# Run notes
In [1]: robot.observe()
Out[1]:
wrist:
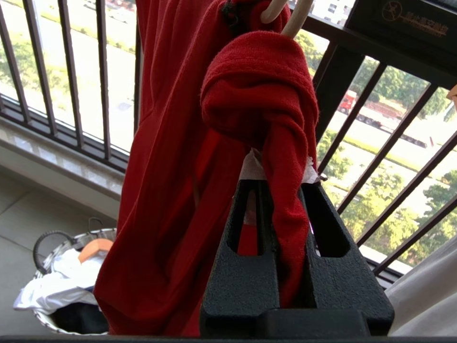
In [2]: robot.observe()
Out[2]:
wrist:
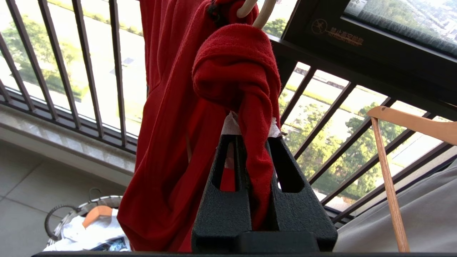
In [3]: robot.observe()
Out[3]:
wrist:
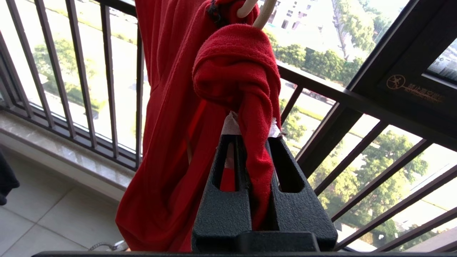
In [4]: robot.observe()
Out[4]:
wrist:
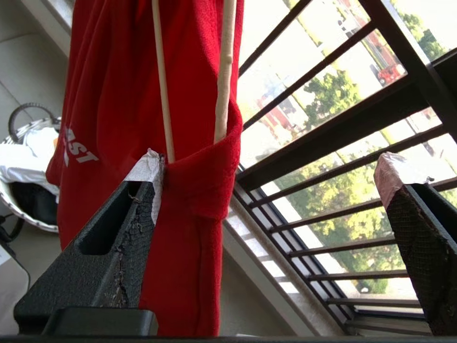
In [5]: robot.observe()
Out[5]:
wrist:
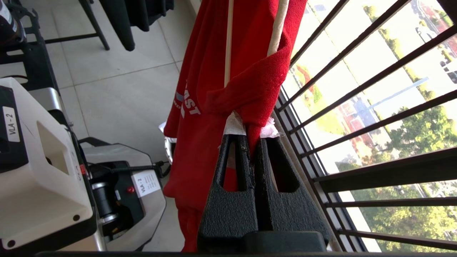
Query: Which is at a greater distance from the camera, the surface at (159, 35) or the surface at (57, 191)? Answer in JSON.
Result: {"result": "surface at (159, 35)"}
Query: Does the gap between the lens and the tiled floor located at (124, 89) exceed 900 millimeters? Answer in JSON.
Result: {"result": true}
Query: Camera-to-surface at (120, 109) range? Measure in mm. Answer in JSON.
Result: {"result_mm": 1300}
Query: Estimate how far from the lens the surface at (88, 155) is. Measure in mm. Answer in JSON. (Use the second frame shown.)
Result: {"result_mm": 1130}
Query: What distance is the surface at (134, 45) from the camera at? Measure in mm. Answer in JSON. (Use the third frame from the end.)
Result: {"result_mm": 766}
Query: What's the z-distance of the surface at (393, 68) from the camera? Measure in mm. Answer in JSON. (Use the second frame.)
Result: {"result_mm": 612}
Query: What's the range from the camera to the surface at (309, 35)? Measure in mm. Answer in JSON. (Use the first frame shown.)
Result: {"result_mm": 733}
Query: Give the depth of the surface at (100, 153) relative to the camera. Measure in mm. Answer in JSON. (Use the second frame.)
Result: {"result_mm": 1150}
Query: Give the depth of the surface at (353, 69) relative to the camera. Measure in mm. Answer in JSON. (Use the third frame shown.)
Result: {"result_mm": 622}
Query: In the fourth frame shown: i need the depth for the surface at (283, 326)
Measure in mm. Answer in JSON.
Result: {"result_mm": 1423}
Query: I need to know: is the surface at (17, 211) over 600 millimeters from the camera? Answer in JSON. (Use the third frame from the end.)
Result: {"result": true}
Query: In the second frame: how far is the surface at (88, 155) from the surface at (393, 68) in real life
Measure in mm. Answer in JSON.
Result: {"result_mm": 1276}
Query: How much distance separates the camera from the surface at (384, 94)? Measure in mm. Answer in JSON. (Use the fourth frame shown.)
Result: {"result_mm": 626}
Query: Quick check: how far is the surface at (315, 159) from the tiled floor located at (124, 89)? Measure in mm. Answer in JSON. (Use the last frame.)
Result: {"result_mm": 1106}
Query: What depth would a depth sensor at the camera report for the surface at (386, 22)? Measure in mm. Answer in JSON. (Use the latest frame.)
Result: {"result_mm": 627}
